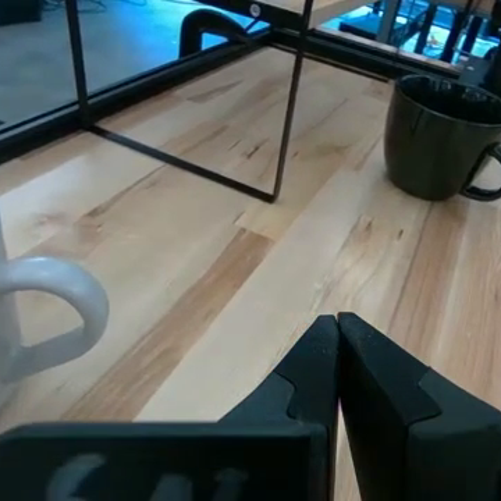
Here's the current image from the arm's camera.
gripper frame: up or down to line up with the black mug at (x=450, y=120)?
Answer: Go up.
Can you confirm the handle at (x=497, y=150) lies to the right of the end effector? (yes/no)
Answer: Yes
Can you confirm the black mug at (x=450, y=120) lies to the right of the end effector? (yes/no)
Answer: Yes
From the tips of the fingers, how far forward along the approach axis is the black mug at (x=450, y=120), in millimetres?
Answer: About 281 mm along the axis.
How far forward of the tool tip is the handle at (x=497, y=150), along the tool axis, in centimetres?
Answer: About 30.1 cm.
